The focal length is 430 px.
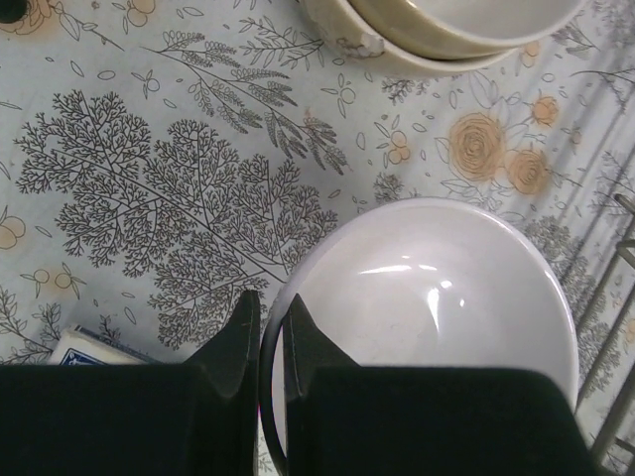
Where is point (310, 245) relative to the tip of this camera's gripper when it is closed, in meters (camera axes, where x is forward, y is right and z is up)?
(0.073, 0.010, 0.016)

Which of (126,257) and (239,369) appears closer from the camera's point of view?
(239,369)

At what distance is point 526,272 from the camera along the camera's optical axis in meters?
0.153

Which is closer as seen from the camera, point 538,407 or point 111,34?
point 538,407

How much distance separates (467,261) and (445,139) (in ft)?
0.362

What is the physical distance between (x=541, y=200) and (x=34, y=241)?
28.0 centimetres

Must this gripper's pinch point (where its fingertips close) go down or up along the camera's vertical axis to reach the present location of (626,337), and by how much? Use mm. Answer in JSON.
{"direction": "down", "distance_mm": 49}

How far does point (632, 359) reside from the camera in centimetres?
31.3

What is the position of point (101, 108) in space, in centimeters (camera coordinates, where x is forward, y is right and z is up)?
(18.2, -9.6, 5.8)

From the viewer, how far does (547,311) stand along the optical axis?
0.154 m

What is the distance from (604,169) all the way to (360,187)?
6.96 inches

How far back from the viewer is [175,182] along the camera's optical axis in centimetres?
19.5

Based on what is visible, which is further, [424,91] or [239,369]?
[424,91]

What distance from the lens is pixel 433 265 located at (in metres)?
0.162

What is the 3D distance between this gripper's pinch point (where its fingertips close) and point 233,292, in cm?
6.6

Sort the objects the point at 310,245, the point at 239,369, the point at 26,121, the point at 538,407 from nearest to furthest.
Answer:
1. the point at 538,407
2. the point at 239,369
3. the point at 26,121
4. the point at 310,245

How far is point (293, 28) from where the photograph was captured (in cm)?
21.2

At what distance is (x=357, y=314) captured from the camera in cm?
15.9

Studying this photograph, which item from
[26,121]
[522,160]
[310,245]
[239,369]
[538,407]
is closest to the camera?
[538,407]

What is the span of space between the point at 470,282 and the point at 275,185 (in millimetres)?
102

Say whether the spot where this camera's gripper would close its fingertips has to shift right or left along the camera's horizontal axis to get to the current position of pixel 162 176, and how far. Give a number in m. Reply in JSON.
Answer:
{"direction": "left", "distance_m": 0.058}

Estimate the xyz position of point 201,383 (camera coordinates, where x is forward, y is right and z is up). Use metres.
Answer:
(0.037, -0.010, -0.013)

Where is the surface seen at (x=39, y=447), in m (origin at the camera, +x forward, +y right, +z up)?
(0.029, -0.020, -0.015)

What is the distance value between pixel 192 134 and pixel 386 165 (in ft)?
0.338

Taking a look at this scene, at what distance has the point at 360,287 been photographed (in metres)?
0.157

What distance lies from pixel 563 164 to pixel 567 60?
6.3cm

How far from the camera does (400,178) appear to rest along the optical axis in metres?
0.238
